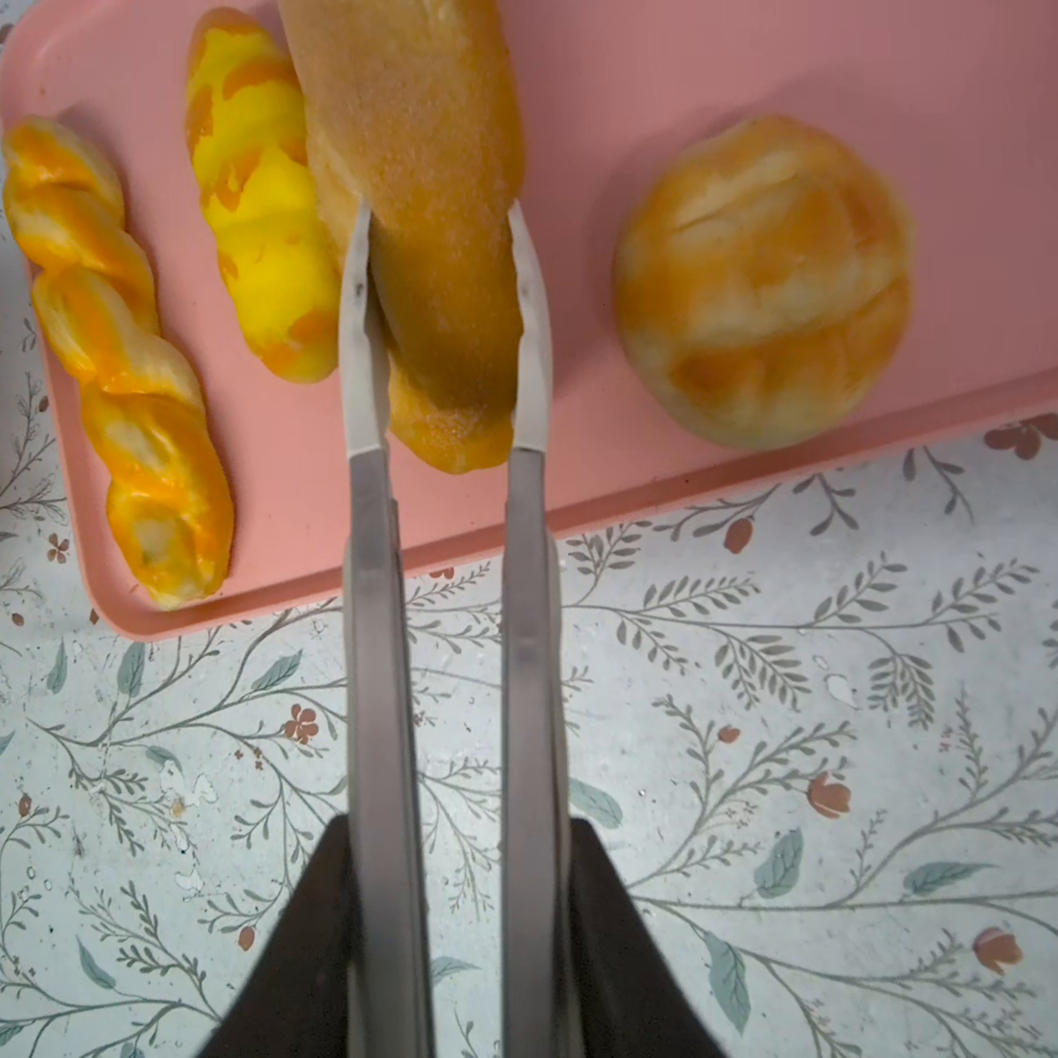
Would shifting the braided roll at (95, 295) to the left, in the camera's view, reduce its clearance from the yellow bun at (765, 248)? No
Is the x-value of the braided roll larger than that of the yellow bun in the image? No
Making a collage where they overlap and the real depth order is kept, which of the yellow bun or the braided roll goes behind? The braided roll
Subtracting the camera distance of the yellow bun from that of the braided roll, is the result negative or positive? Positive
Sweeping sideways from the photo's centre, which direction gets you to the edge without ever passing the tray at (1012, 108), right or left? Left
